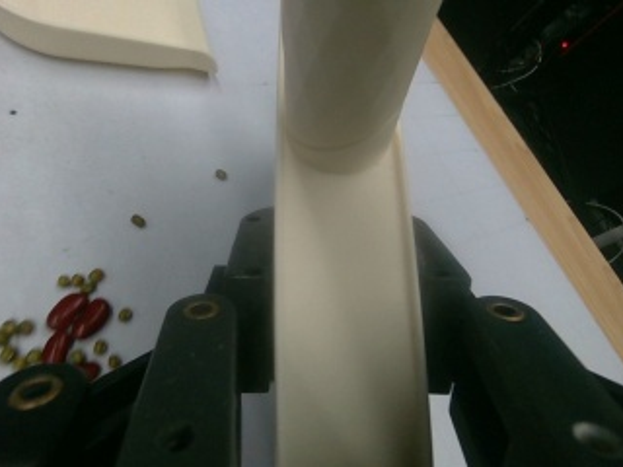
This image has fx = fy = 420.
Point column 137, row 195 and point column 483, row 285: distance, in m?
0.184 m
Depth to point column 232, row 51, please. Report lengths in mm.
235 mm
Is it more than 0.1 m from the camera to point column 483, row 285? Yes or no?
yes
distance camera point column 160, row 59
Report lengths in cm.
19.5 cm
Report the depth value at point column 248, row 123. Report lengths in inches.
8.5 in
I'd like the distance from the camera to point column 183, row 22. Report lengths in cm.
22.6 cm
